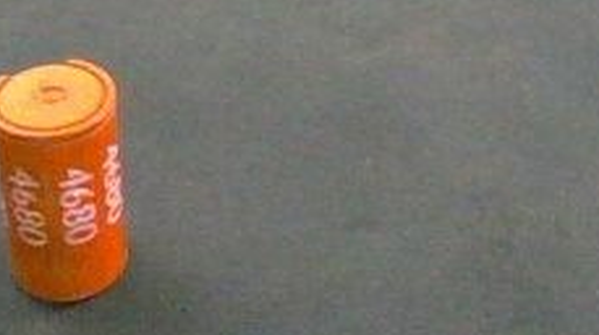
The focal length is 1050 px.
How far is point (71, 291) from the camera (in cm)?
38.4
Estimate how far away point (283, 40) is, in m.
0.552
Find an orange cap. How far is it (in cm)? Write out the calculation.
Location: (58, 184)
Endpoints: (45, 63), (85, 300)
Apparent size = sqrt((85 - 45)^2 + (300 - 63)^2) = 240 px
True size: about 8.9 cm
Distance = focal length * true size / apparent size = 1050 * 8.9 / 240 = 38.9 cm
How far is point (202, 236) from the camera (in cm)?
42.2
